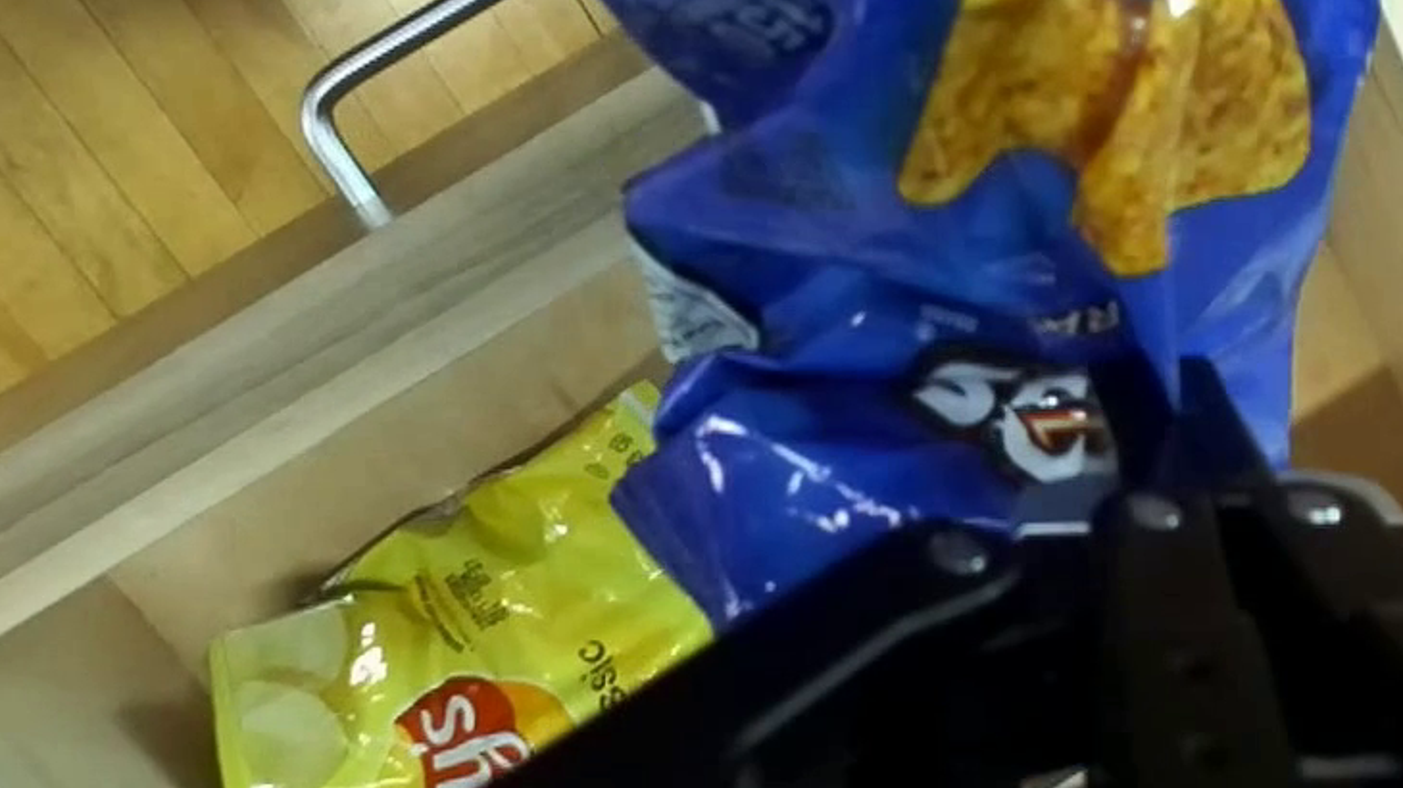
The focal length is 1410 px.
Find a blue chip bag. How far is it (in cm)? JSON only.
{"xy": [1011, 50], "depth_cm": 13.2}
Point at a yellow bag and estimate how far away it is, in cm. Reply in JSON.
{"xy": [491, 627], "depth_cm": 36.1}
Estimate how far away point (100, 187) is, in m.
0.983
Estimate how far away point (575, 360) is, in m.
0.386
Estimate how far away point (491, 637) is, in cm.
36.1
